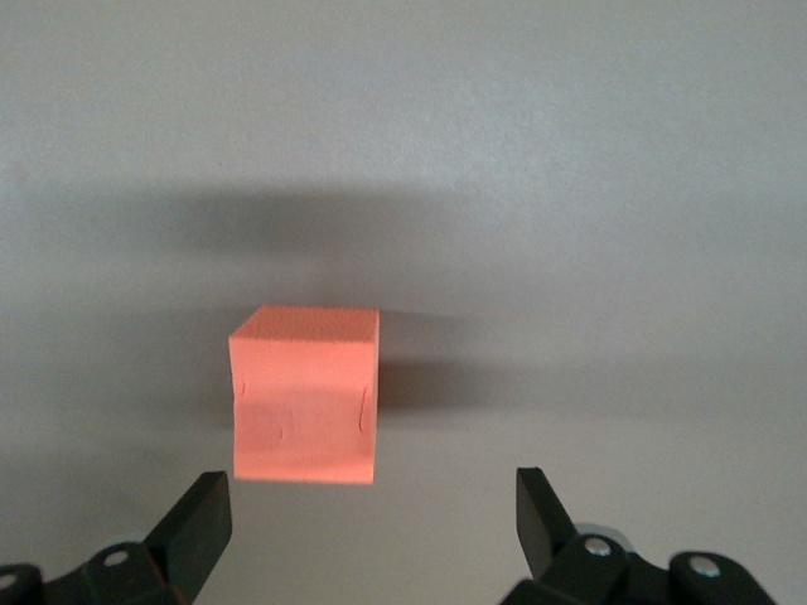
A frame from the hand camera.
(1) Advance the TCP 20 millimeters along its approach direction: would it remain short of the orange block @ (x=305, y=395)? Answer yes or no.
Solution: Yes.
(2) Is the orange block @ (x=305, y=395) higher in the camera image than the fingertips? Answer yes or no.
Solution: Yes.
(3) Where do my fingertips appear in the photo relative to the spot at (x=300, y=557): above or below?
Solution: Above.
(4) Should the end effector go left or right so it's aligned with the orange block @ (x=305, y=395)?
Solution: left
